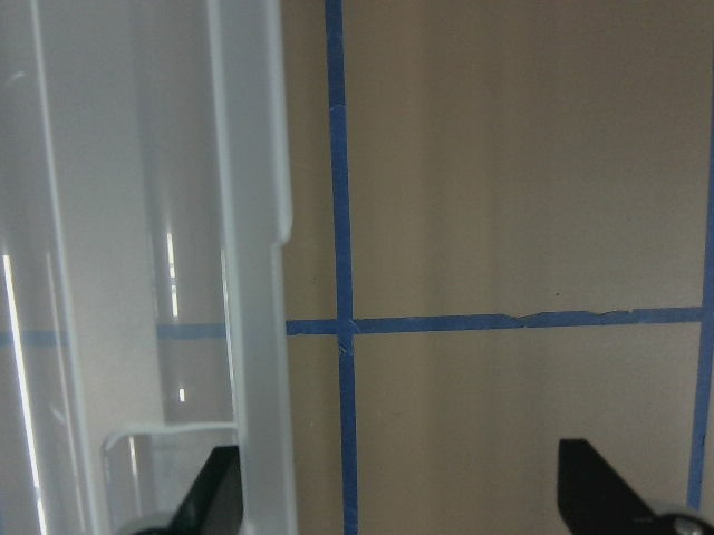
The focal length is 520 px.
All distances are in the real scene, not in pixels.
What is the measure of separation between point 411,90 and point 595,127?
0.115 metres

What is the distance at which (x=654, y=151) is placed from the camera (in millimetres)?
321

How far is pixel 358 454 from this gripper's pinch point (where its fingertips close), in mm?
199

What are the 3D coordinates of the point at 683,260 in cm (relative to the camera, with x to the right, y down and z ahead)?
(20.8, -0.5, 33.2)

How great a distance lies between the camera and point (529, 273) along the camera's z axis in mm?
331

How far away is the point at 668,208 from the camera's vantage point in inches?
12.85

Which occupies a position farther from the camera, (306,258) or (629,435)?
(629,435)

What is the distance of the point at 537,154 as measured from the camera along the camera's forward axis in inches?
12.57

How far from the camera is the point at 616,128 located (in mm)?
318

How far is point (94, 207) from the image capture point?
0.317m

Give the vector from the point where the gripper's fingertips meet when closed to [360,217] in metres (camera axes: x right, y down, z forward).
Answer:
(-0.011, -0.089, 0.163)

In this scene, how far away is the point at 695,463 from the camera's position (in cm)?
35.4

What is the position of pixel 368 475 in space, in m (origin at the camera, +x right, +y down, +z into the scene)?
(0.006, 0.140, 0.350)

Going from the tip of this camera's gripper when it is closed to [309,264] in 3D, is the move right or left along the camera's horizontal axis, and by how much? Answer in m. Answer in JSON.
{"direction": "left", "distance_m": 0.043}

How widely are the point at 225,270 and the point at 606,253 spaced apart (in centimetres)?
24.1

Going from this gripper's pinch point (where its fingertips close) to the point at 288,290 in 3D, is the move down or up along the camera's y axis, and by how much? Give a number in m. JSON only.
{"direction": "up", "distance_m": 0.043}

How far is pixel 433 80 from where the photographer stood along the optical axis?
0.311 metres

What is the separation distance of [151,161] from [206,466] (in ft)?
0.761

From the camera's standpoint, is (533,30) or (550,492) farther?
(550,492)

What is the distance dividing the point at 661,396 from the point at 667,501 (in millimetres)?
78

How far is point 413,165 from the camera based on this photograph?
0.318 m

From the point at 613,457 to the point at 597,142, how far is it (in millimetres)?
211

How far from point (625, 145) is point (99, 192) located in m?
0.323

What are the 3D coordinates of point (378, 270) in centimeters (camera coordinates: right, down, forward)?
(1.2, 0.2, 32.8)

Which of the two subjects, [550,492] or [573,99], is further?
[550,492]
